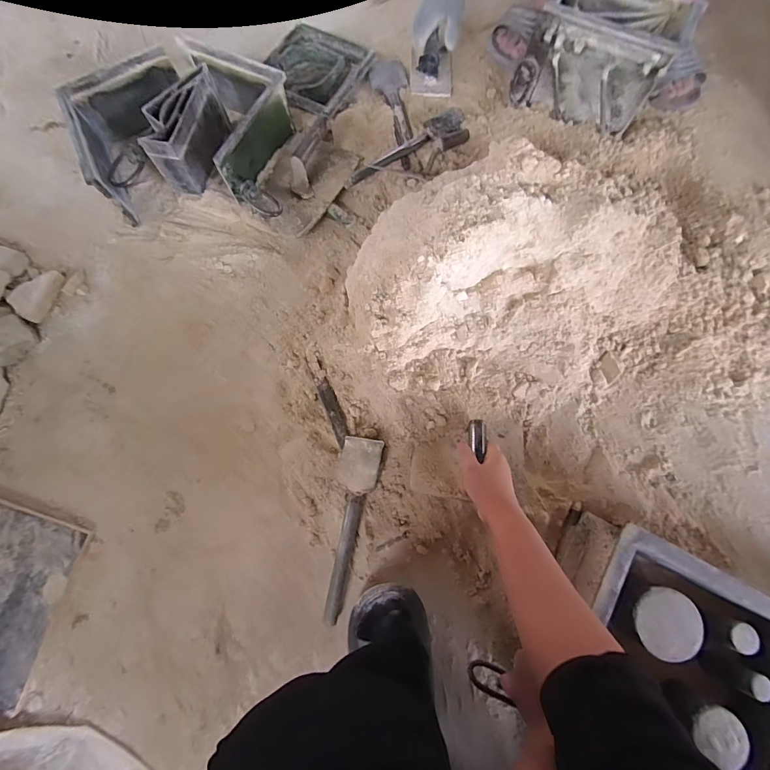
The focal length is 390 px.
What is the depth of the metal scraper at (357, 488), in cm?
56.7
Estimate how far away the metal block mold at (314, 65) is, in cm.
80.3
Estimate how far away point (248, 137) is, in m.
0.660
